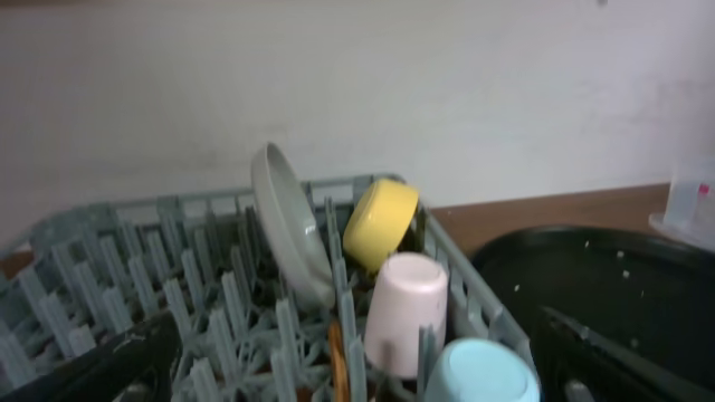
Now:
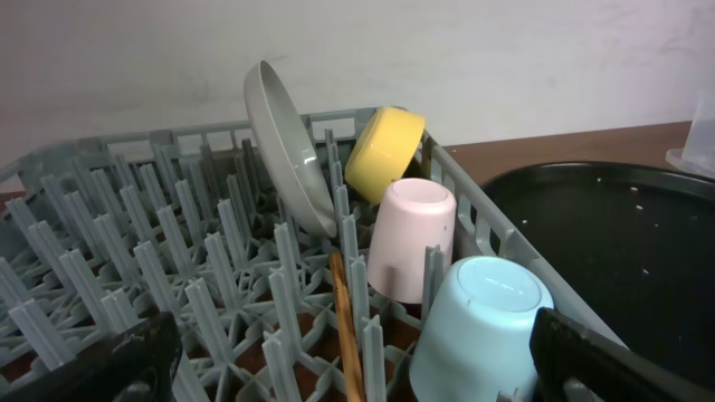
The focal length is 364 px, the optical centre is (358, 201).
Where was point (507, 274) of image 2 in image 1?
[495, 361]
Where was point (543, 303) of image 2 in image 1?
[528, 393]
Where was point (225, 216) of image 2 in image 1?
[228, 289]
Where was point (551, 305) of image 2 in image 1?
[536, 397]
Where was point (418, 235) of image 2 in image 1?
[412, 312]
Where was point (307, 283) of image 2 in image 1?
[306, 354]
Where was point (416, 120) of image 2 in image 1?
[410, 192]
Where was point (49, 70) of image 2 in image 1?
[67, 139]
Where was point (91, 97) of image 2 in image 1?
[103, 163]
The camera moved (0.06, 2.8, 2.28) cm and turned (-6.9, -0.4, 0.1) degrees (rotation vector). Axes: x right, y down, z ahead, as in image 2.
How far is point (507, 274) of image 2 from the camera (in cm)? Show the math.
In image 1: (495, 361)
Lens distortion: small
With the camera's turn undone = (495, 361) rotated by (6.9, 0.4, -0.1) degrees = (492, 311)
Parallax in y = 311 - 274 = 37 px
Pixels from centre = 311 - 201 = 110 px
Depth = (focal length * move down - pixels from centre * move ahead) / parallax = (364 * 2.8 - 110 * 2.28) / 37 = (1019.2 - 250.8) / 37 = 768.4 / 37 = 20.8 cm
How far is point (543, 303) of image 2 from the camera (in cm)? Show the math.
In image 1: (528, 393)
Lens distortion: small
With the camera's turn undone = (528, 393) rotated by (6.9, 0.4, -0.1) degrees = (522, 340)
Parallax in y = 340 - 303 = 37 px
Pixels from centre = 340 - 201 = 139 px
Depth = (focal length * move down - pixels from centre * move ahead) / parallax = (364 * 2.8 - 139 * 2.28) / 37 = (1019.2 - 316.92) / 37 = 702.28 / 37 = 19.0 cm
